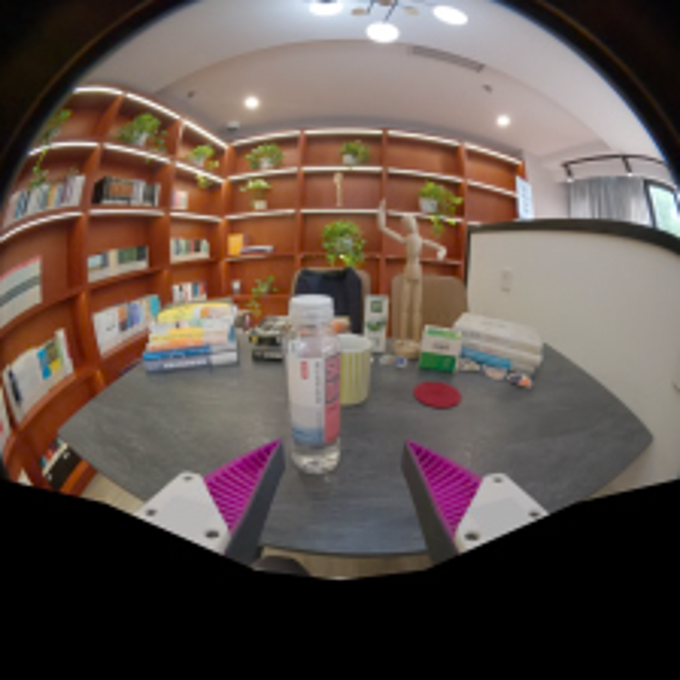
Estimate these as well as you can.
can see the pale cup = yes
